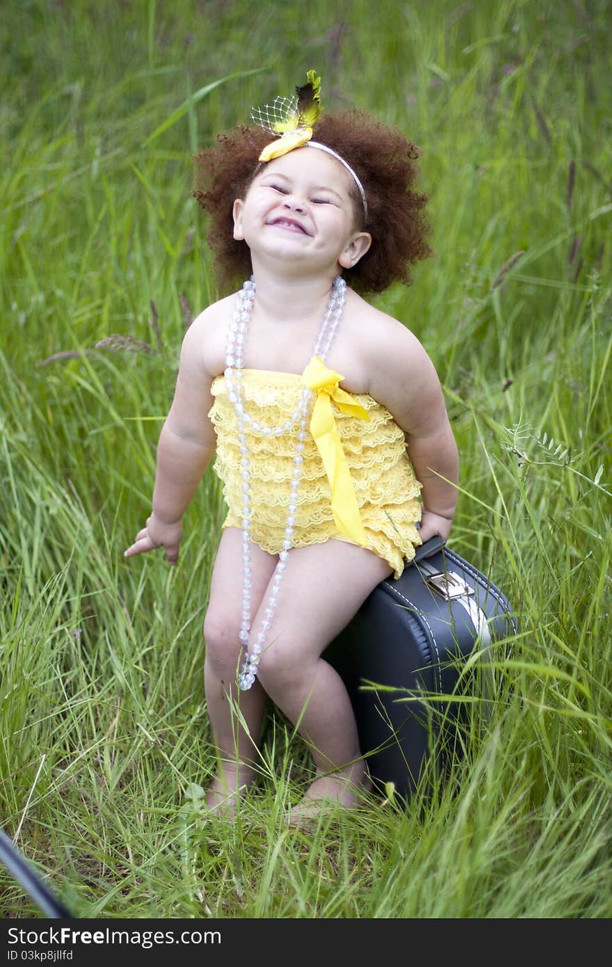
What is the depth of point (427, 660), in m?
2.767
